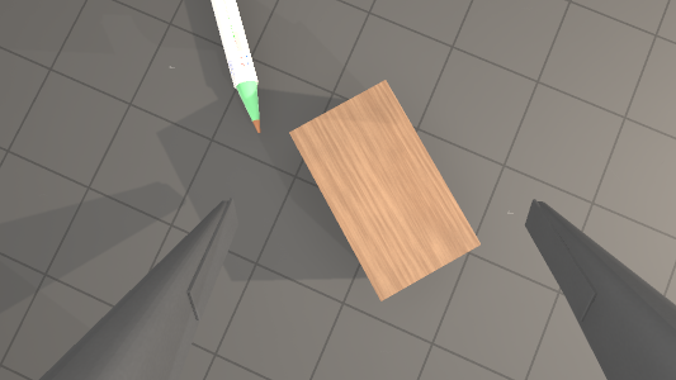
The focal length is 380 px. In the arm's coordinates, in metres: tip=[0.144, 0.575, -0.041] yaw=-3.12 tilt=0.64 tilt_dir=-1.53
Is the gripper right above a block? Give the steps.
Block: at (384, 190)
Spot straight below the gripper: (376, 207)
Gap right in the picture: about 0.004 m
Gap up in the picture: about 0.008 m
Picture right, in the arm's axes = (cos(yaw), sin(yaw)) = (cos(-3.12), sin(-3.12)) = (-1.000, -0.022)
Picture up, in the arm's axes = (-sin(yaw), cos(yaw)) = (0.022, -1.000)
Move = gap right * picture right + gap up * picture up = 0.004 * (-1.000, -0.022) + 0.008 * (0.022, -1.000) = (-0.004, -0.008) m
Goal = tip + move = (0.144, 0.575) + (-0.004, -0.008) = (0.140, 0.567) m
Length of the move = sqrt((-0.004)^2 + (-0.008)^2) = 0.009 m
Lined up (within 0.02 m)? 0.009 < 0.02, so yes
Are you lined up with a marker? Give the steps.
Marker: at (228, 20)
Spot straight below the gripper: (376, 207)
Gap right in the picture: about -0.089 m
Gap up in the picture: about 0.111 m
Picture right, in the arm's axes = (cos(yaw), sin(yaw)) = (cos(-3.12), sin(-3.12)) = (-1.000, -0.022)
Picture up, in the arm's axes = (-sin(yaw), cos(yaw)) = (0.022, -1.000)
Move = gap right * picture right + gap up * picture up = -0.089 * (-1.000, -0.022) + 0.111 * (0.022, -1.000) = (0.091, -0.109) m
Goal = tip + move = (0.144, 0.575) + (0.091, -0.109) = (0.235, 0.466) m
Length of the move = sqrt(0.091^2 + (-0.109)^2) = 0.142 m
Lined up (within 0.02 m)? 0.142 >= 0.02, so no
